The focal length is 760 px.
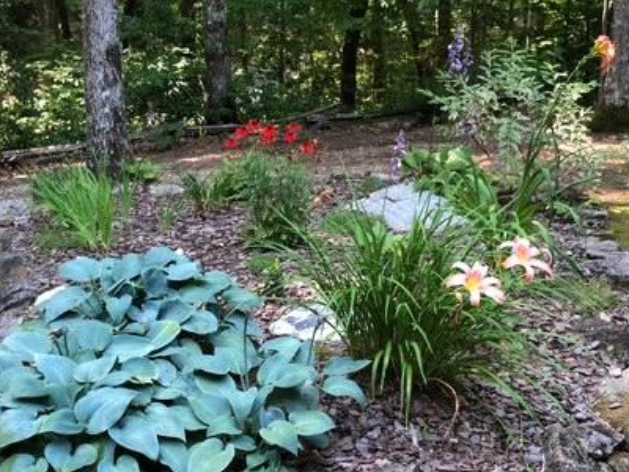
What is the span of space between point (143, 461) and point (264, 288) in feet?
3.71

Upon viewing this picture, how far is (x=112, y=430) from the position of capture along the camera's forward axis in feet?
5.88

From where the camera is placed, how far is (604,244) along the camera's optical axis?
348cm

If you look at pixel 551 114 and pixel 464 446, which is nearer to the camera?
pixel 464 446

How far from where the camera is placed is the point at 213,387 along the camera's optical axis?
2.03 m

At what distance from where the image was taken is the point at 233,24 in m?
11.2

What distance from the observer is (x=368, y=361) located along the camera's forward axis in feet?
6.75

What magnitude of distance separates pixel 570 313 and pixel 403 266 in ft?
3.04

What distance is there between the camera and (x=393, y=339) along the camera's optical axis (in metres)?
2.13

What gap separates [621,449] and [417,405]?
579 millimetres

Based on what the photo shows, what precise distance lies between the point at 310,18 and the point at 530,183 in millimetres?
7318

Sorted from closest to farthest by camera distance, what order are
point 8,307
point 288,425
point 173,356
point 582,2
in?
point 288,425 < point 173,356 < point 8,307 < point 582,2

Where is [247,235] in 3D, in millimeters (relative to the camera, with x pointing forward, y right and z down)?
(3551, -311, -4)

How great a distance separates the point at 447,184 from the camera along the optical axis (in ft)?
11.4

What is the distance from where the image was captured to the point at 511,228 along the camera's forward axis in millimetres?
2899

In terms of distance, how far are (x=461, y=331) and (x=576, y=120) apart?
6.18 feet

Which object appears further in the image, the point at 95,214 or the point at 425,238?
the point at 95,214

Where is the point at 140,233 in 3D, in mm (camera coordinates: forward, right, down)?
(3872, -882, -13)

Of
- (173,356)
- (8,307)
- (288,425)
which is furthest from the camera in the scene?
(8,307)

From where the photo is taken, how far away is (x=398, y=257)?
7.15 ft

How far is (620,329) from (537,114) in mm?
1469

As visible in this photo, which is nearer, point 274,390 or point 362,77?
point 274,390

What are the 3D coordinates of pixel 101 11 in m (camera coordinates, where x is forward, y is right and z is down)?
(4.89, -1.38, -1.45)
